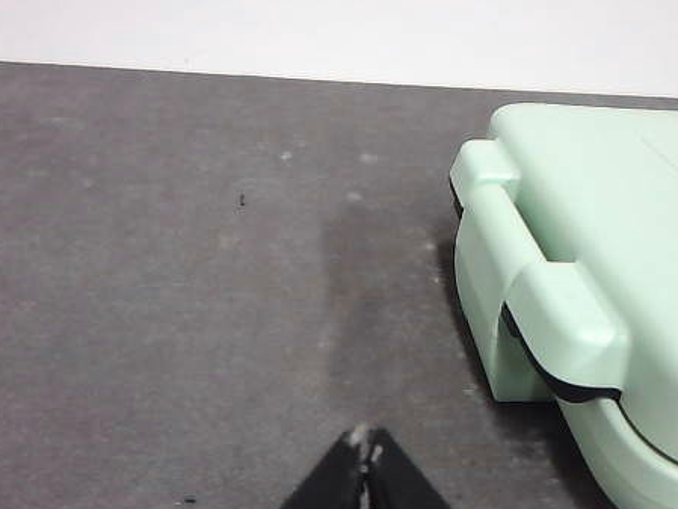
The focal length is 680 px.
In this image, the depth of the surface at (604, 172) is roughly 30.7 cm.
The extra depth of the surface at (388, 185) over the surface at (150, 228) is 7.6 cm.
Measured from the camera, the surface at (548, 239) is 27.8 cm away.
Looking at the surface at (200, 160) and the surface at (476, 215), the one further back is the surface at (200, 160).
The camera is separated from the surface at (483, 345) by 30.2 cm.
The segment joining the surface at (200, 160) and the surface at (476, 215) has a length of 25.3 cm.
The distance from the surface at (388, 185) to the surface at (483, 345) is 20.7 cm.
